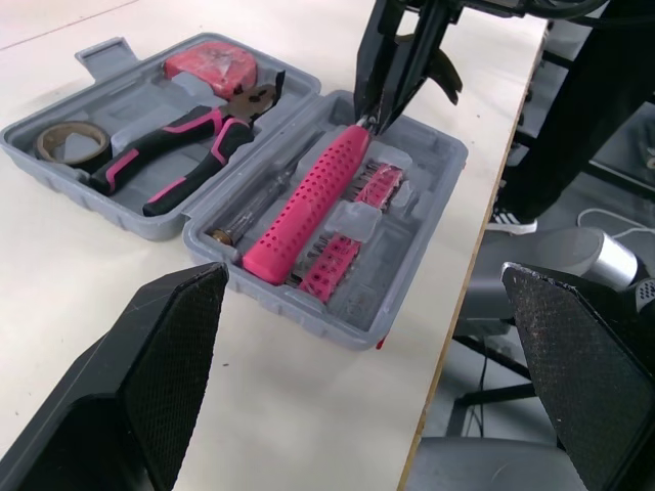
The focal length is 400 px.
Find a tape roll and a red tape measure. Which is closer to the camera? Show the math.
Tape roll: pixel (64, 138), depth ~ 24.9 cm
Red tape measure: pixel (210, 67), depth ~ 31.2 cm
Depths: 24.9 < 31.2
Answer: tape roll
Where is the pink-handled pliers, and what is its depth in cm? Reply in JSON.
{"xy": [155, 144], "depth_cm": 25.5}
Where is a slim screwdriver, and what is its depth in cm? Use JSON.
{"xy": [261, 199], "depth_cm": 24.8}
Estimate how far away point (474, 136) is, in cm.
36.4
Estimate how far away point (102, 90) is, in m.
0.275
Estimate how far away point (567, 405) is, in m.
0.076
